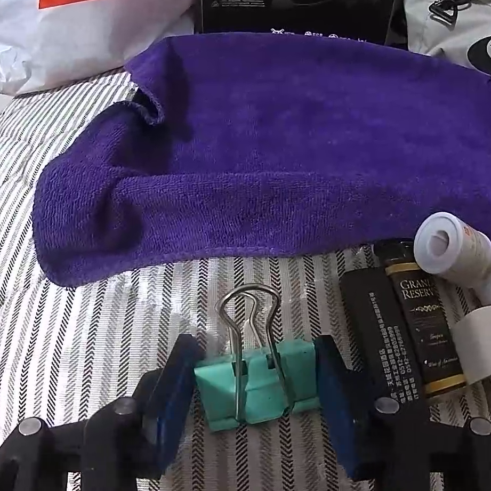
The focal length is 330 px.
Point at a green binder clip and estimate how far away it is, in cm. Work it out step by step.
Position in the image: (246, 387)
Edge pixels: (194, 368), (303, 340)
Size in the image = sqrt((303 - 194)^2 + (368 - 340)^2) = 113 px
Physical size: about 3.8 cm
Depth = focal length * physical size / size in the image = 330 * 3.8 / 113 = 11.1 cm
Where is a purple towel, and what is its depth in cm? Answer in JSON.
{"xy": [246, 144], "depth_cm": 18.9}
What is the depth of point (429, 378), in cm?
11.0
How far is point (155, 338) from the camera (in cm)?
12.7
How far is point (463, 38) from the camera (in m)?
0.239
